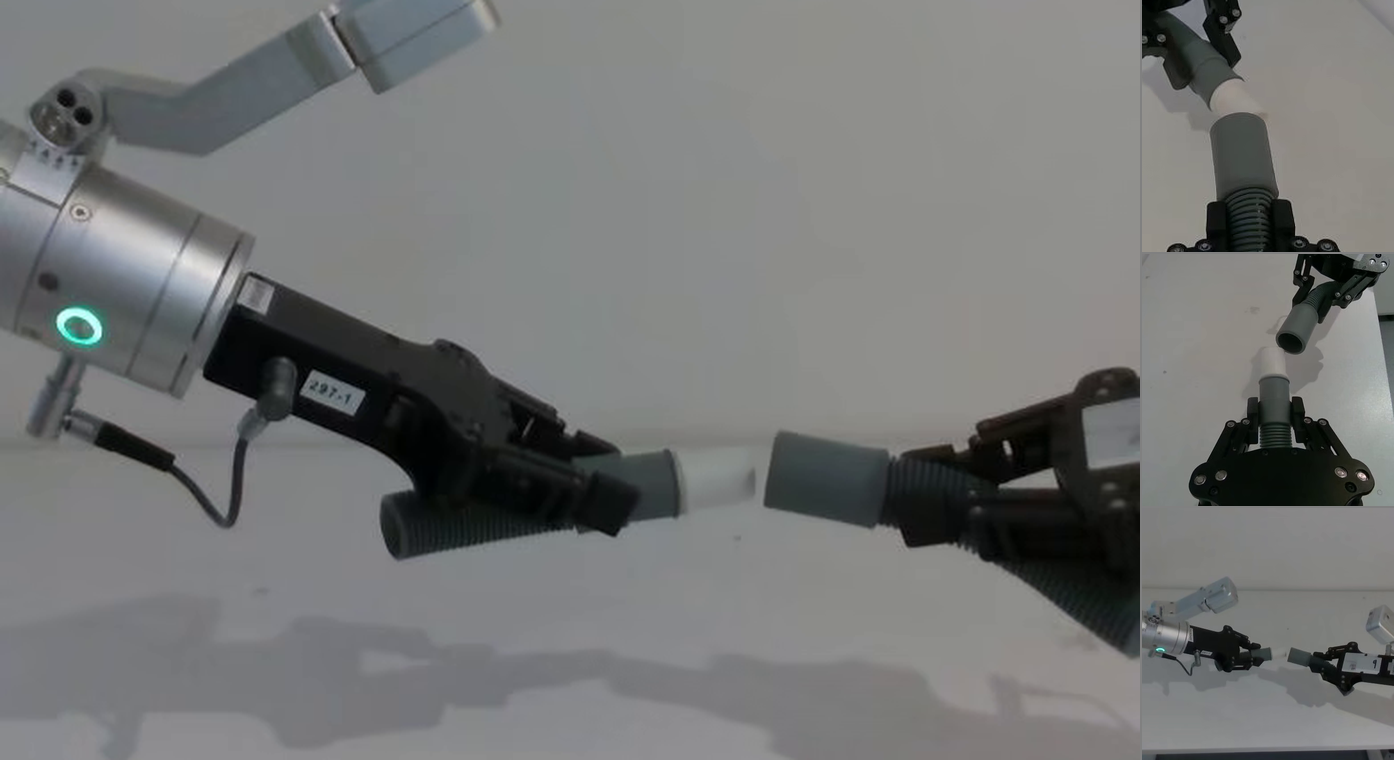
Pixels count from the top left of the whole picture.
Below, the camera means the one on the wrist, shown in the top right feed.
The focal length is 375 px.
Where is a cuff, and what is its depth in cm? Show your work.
Position in the image: (1242, 154)
Edge pixels: (1213, 160), (1270, 153)
Apparent span = √((1270 − 1213)² + (160 − 153)²) = 57 px
Real span ≈ 2.7 cm
Depth = focal length × real span ÷ apparent span = 375 × 2.7 ÷ 57 = 17.8 cm
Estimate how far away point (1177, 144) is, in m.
0.316
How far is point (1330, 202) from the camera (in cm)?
29.6
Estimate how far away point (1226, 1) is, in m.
0.227
